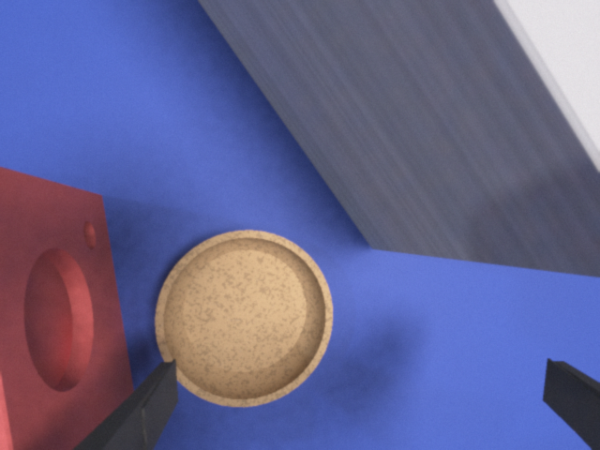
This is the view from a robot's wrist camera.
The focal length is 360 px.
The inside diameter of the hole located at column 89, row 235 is 1.0 cm.
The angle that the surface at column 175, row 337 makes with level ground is 64 deg.
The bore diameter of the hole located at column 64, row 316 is 3.7 cm.
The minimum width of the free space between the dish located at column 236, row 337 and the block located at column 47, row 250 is 1.5 cm.
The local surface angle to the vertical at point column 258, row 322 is 90 deg.
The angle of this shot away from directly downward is 11 deg.
